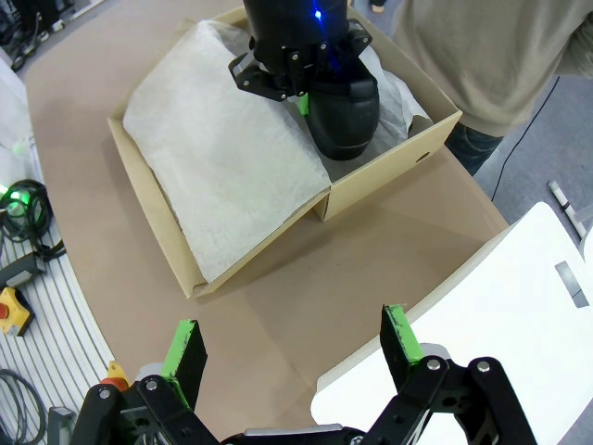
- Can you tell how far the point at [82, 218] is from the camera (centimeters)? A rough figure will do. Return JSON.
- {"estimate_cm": 47}
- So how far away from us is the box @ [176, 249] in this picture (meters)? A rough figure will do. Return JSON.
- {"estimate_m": 0.43}
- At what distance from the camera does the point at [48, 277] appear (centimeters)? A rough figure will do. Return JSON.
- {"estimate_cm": 57}
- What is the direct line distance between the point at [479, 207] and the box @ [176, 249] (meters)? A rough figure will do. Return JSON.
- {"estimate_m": 0.45}
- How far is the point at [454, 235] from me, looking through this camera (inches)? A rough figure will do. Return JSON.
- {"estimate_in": 18}
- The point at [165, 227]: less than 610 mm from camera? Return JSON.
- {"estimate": true}
